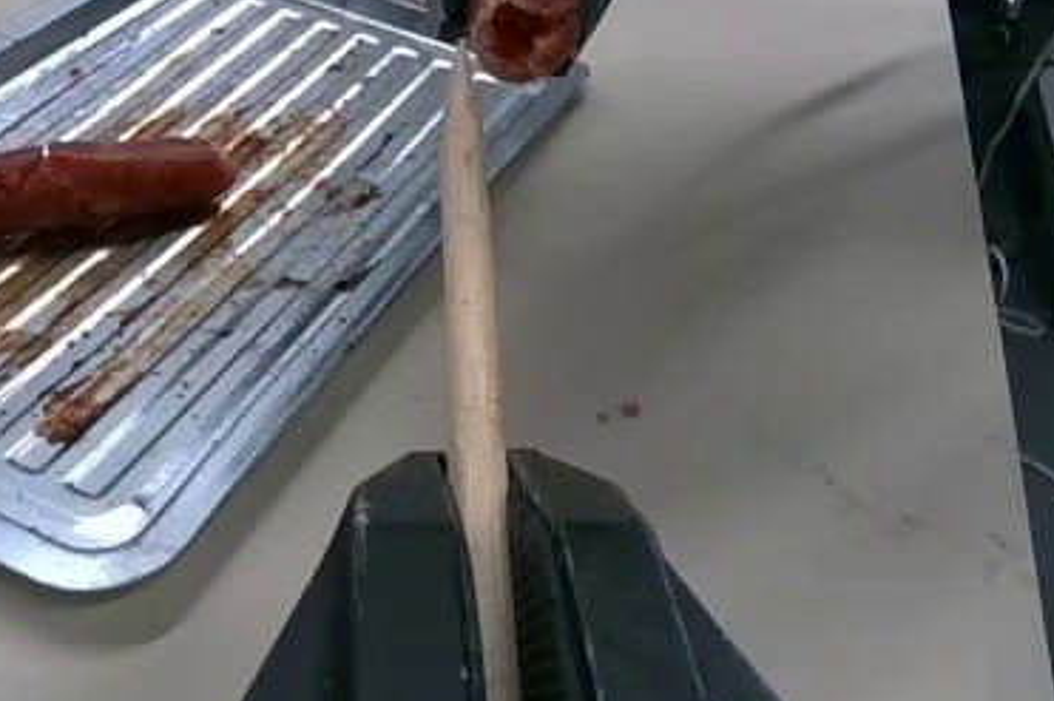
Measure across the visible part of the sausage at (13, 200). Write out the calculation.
True size ≈ 1.7 cm
Edges: (9, 154), (17, 230)
Size in pixels = √((17 − 9)² + (230 − 154)²) = 76 px
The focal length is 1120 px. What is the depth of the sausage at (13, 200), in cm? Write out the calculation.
Distance = focal length × true size ÷ size in pixels = 1120 × 1.7 ÷ 76 = 25.1 cm
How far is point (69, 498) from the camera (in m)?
0.201
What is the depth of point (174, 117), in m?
0.307
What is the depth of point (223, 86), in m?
0.320
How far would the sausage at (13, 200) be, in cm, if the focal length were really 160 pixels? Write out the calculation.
Distance = focal length × true size ÷ size in pixels = 160 × 1.7 ÷ 76 = 3.6 cm
